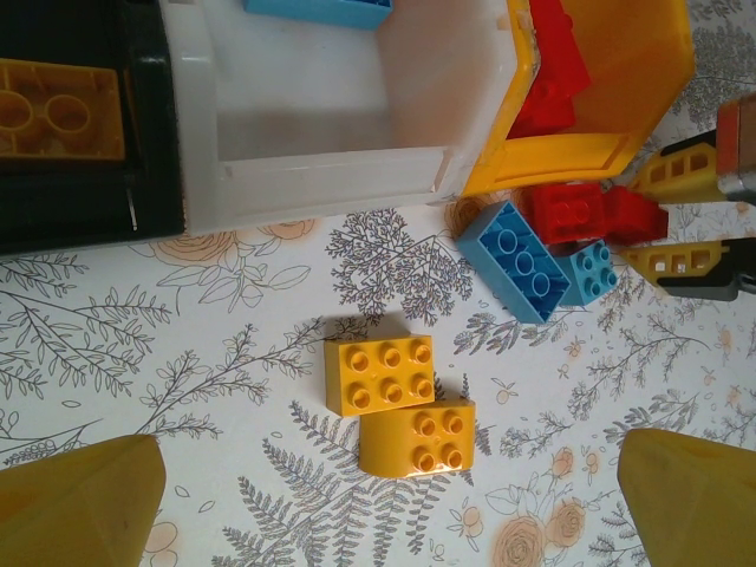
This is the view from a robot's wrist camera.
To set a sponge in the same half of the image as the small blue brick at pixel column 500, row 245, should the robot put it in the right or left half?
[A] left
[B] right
[B] right
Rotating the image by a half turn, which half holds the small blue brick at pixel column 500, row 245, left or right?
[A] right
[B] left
[B] left
